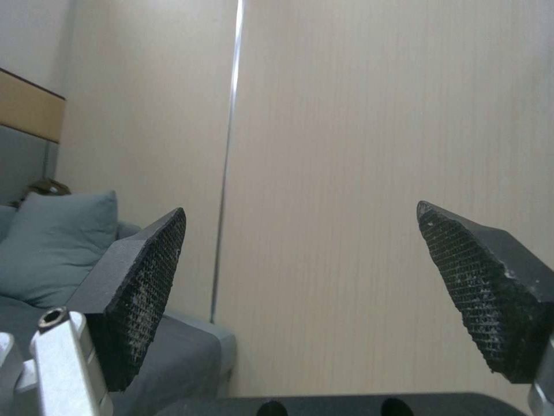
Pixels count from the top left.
> What's nearer the camera in this picture, the surface at (x=373, y=219) or the surface at (x=224, y=197)?
surface at (x=373, y=219)
> What's nearer the camera in this picture, the surface at (x=237, y=282) or the surface at (x=41, y=104)?
surface at (x=237, y=282)
> What's nearer the camera in this picture, the surface at (x=109, y=32) or the surface at (x=247, y=63)?
surface at (x=247, y=63)
> What's the camera depth reading for the surface at (x=419, y=361) (m)? Number only.
0.839
